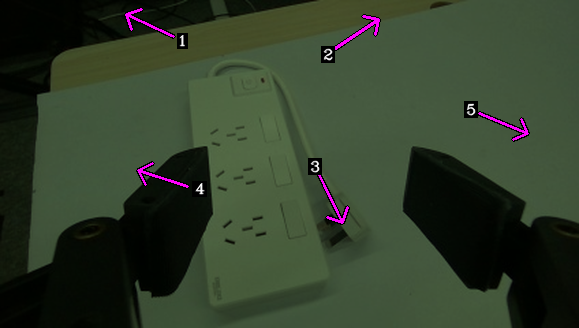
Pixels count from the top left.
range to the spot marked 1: 1373 millimetres.
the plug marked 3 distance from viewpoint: 222 millimetres.
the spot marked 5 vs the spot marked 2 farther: The spot marked 2.
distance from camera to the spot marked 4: 274 millimetres.
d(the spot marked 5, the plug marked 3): 236 millimetres.
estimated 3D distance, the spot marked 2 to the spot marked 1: 1392 millimetres.
